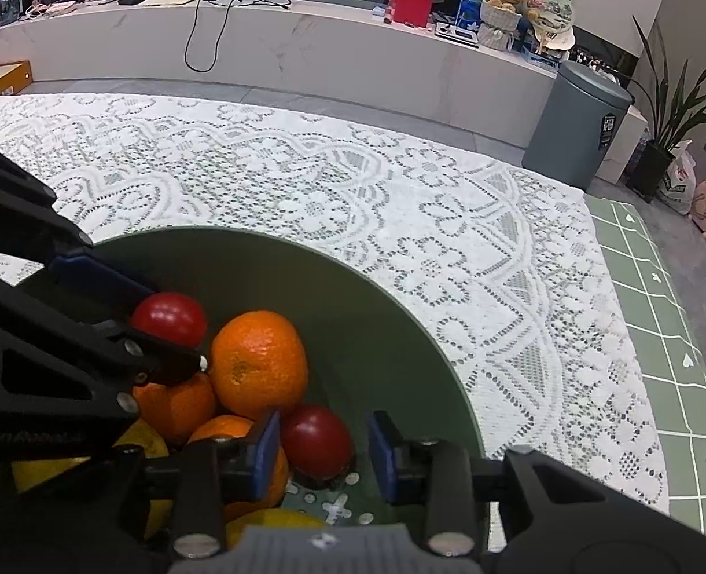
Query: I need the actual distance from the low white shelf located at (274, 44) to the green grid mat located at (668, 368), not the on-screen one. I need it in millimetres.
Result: 1424 mm
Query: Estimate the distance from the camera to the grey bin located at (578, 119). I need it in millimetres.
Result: 1092 mm
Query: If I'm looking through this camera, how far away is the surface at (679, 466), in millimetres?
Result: 217 mm
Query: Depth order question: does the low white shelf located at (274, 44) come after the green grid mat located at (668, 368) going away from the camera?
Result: yes
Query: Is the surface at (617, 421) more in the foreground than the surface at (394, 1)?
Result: yes
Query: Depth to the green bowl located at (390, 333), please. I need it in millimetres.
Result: 164 mm
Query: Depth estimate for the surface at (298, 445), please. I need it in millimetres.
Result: 170 mm
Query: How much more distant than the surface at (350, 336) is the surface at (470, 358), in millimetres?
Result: 75 mm
